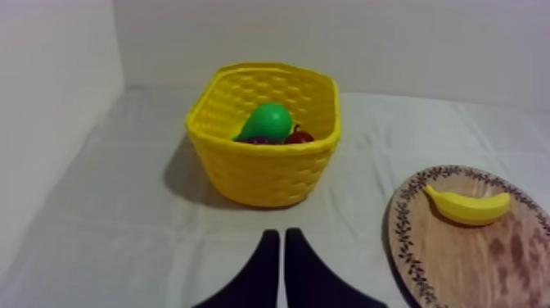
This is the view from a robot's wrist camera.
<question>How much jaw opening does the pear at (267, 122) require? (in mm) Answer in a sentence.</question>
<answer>It's about 69mm across.</answer>
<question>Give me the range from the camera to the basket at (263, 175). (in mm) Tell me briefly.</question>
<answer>About 352mm from the camera.</answer>
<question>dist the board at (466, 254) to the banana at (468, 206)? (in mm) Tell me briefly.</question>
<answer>roughly 68mm</answer>
